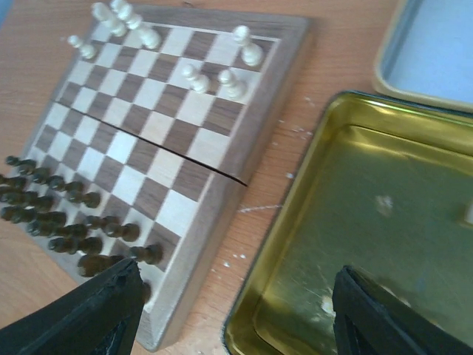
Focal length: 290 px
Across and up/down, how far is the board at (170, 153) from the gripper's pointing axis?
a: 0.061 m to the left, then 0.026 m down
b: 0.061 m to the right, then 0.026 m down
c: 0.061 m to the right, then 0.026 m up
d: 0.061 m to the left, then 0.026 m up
a

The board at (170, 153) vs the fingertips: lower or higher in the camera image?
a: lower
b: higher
b

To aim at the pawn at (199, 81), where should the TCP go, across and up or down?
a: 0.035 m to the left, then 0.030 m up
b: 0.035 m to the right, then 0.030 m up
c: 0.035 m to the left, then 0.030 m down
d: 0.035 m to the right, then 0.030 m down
a

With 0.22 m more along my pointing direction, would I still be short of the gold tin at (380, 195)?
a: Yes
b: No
b

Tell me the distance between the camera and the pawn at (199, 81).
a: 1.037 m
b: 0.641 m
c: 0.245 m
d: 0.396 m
c

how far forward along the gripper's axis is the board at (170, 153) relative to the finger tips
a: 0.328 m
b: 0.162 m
b

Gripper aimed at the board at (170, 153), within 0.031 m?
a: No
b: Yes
a

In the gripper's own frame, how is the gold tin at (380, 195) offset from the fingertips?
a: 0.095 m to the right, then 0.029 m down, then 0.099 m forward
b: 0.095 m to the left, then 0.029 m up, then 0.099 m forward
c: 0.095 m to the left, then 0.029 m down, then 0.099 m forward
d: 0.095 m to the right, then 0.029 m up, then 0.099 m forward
a

